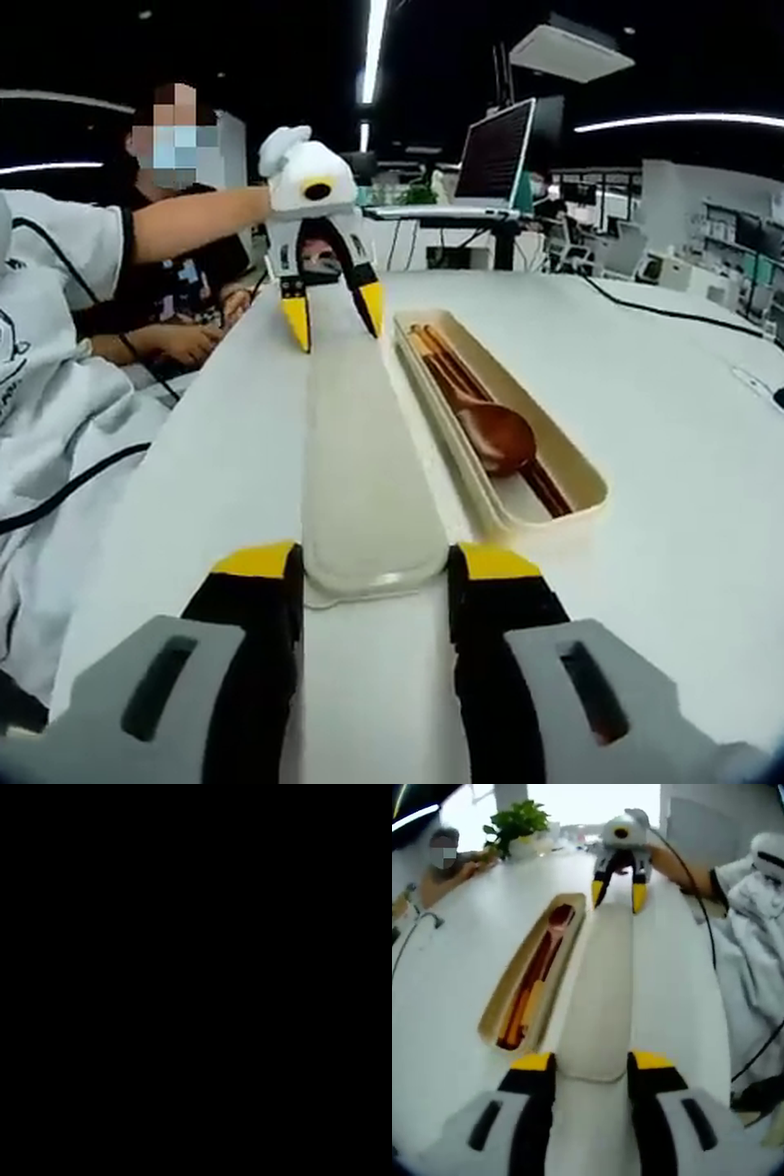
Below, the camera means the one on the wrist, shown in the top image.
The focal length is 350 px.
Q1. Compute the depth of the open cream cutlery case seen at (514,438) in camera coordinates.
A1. Roughly 155mm from the viewpoint.

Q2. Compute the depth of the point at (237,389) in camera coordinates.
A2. Roughly 238mm from the viewpoint.

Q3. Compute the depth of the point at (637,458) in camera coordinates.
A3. Roughly 162mm from the viewpoint.

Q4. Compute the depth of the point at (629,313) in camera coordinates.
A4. Roughly 427mm from the viewpoint.

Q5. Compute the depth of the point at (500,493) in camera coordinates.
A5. Roughly 145mm from the viewpoint.

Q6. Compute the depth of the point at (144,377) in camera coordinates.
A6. Roughly 484mm from the viewpoint.

